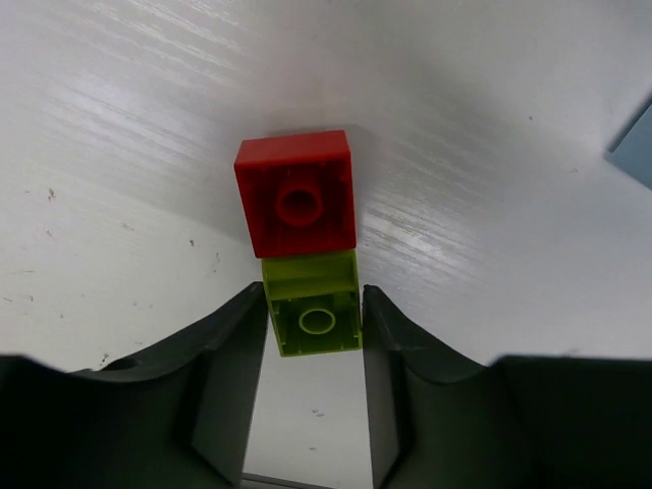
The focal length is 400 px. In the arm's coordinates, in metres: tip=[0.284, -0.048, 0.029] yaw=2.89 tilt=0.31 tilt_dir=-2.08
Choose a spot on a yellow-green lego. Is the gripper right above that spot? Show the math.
Yellow-green lego: pixel (313, 318)
Spot straight below the gripper: (309, 292)
Gap right in the image ≈ 0.001 m
Gap up in the image ≈ -0.005 m
Image right, in the arm's axes = (cos(yaw), sin(yaw)) = (cos(2.89), sin(2.89)) = (-0.969, 0.249)
Image up, in the arm's axes = (-sin(yaw), cos(yaw)) = (-0.249, -0.969)
Move = gap right · image right + gap up · image up = 0.001 · (-0.969, 0.249) + (-0.005) · (-0.249, -0.969) = (0.000, 0.005) m
New position = tip + move = (0.284, -0.048) + (0.000, 0.005) = (0.284, -0.043) m
Distance to move = √(0.000² + 0.005²) = 0.005 m
Lined up (within 0.02 m)? 0.005 < 0.02, so yes
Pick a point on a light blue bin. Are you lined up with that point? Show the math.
Light blue bin: pixel (637, 153)
Spot straight below the gripper: (309, 292)
Gap right in the image ≈ 0.116 m
Gap up in the image ≈ 0.048 m
Image right, in the arm's axes = (cos(yaw), sin(yaw)) = (cos(2.89), sin(2.89)) = (-0.969, 0.249)
Image up, in the arm's axes = (-sin(yaw), cos(yaw)) = (-0.249, -0.969)
Move = gap right · image right + gap up · image up = 0.116 · (-0.969, 0.249) + 0.048 · (-0.249, -0.969) = (-0.124, -0.018) m
New position = tip + move = (0.284, -0.048) + (-0.124, -0.018) = (0.160, -0.066) m
Distance to move = √((-0.124)² + (-0.018)²) = 0.125 m
Lined up (within 0.02 m)? 0.125 ≥ 0.02, so no
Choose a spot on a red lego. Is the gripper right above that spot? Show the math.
Red lego: pixel (299, 195)
Spot straight below the gripper: (309, 292)
Gap right in the image ≈ -0.003 m
Gap up in the image ≈ 0.043 m
Image right, in the arm's axes = (cos(yaw), sin(yaw)) = (cos(2.89), sin(2.89)) = (-0.969, 0.249)
Image up, in the arm's axes = (-sin(yaw), cos(yaw)) = (-0.249, -0.969)
Move = gap right · image right + gap up · image up = -0.003 · (-0.969, 0.249) + 0.043 · (-0.249, -0.969) = (-0.008, -0.042) m
New position = tip + move = (0.284, -0.048) + (-0.008, -0.042) = (0.276, -0.090) m
Distance to move = √((-0.008)² + (-0.042)²) = 0.043 m
Lined up (within 0.02 m)? 0.043 ≥ 0.02, so no
